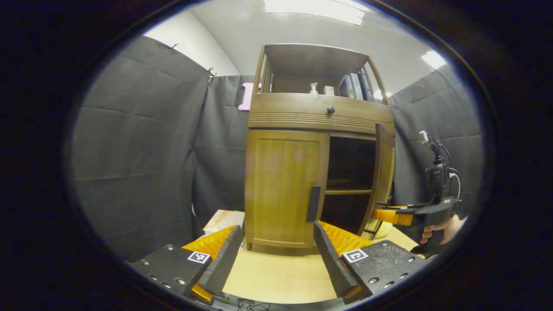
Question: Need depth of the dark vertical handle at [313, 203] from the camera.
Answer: 44.8 centimeters

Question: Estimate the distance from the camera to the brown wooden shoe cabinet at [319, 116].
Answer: 48.1 centimeters

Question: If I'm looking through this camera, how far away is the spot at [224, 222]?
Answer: 63.8 centimeters

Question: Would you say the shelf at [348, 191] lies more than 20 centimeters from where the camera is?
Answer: Yes

